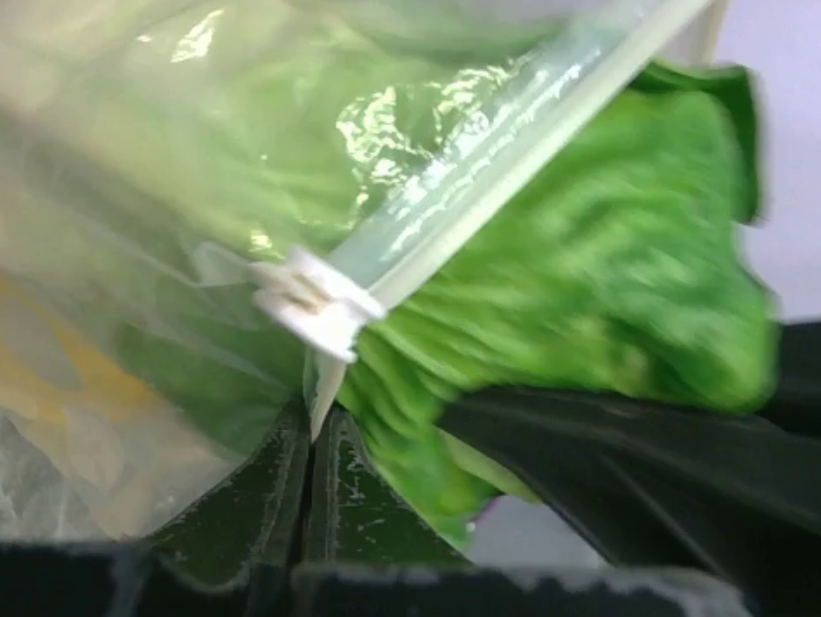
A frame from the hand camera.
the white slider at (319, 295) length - 2 centimeters
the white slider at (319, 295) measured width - 1 centimeter
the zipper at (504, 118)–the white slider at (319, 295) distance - 4 centimeters
